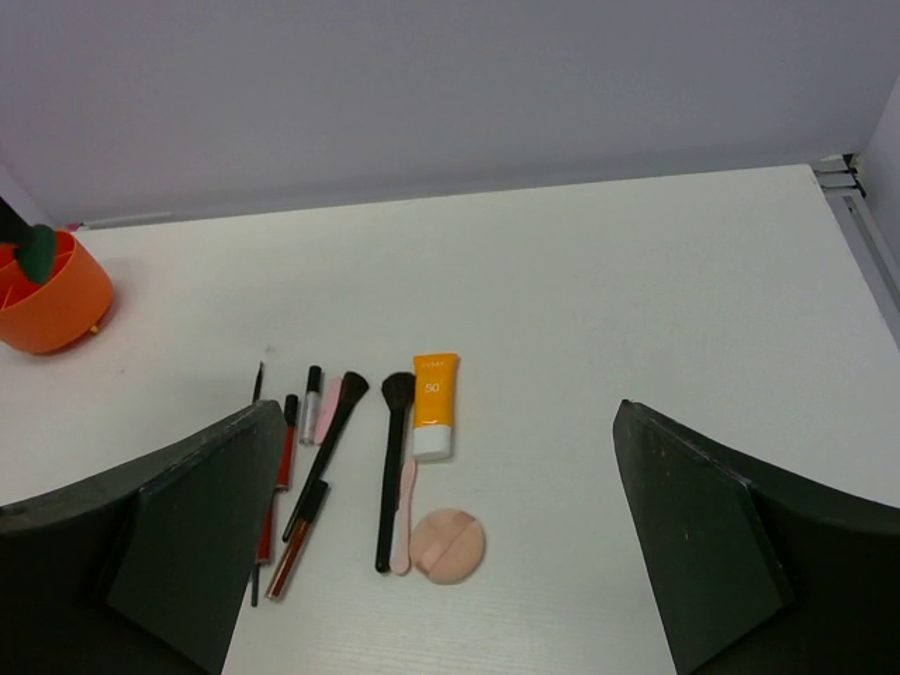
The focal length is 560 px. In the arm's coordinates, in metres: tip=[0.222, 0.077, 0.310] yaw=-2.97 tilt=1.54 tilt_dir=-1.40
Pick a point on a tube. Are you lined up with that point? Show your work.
Tube: pixel (435, 402)
Where the gripper would land, going straight down: (539, 644)
Offset right in the image ≈ -0.073 m
Offset up in the image ≈ 0.199 m
Image right, in the arm's axes = (cos(yaw), sin(yaw)) = (cos(-2.97), sin(-2.97)) = (-0.985, -0.171)
Image up, in the arm's axes = (-sin(yaw), cos(yaw)) = (0.171, -0.985)
Move = offset right · image right + offset up · image up = -0.073 · (-0.985, -0.171) + 0.199 · (0.171, -0.985) = (0.106, -0.184) m
New position = tip + move = (0.222, 0.077) + (0.106, -0.184) = (0.328, -0.107) m
Distance to move = √(0.106² + (-0.184)²) = 0.212 m
Lined up (within 0.02 m)? 0.212 ≥ 0.02, so no
